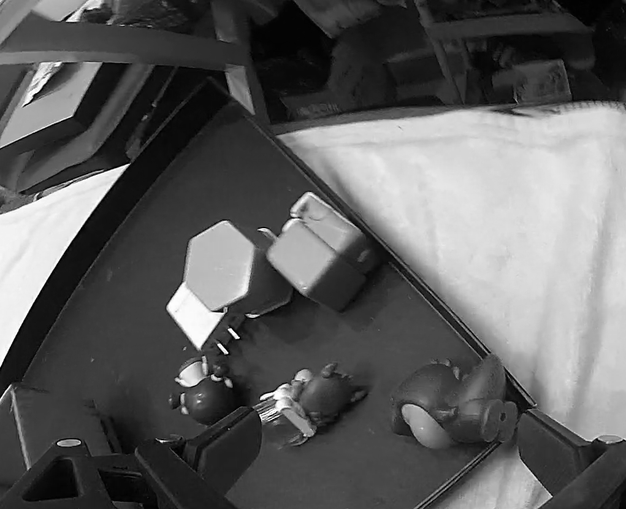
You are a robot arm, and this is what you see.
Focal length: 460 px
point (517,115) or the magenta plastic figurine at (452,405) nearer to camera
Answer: the magenta plastic figurine at (452,405)
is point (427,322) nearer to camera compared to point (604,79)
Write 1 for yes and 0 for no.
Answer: 1
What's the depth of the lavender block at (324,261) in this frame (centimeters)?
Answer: 21.9 centimetres
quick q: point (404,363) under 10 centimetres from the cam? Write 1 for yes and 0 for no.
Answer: 0
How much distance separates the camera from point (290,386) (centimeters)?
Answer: 21.8 centimetres
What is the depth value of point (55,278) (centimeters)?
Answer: 37.5 centimetres
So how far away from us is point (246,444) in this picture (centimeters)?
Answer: 11.8 centimetres
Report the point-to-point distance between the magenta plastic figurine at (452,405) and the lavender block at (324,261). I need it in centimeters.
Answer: 9.1 centimetres
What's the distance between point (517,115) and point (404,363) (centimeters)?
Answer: 15.2 centimetres
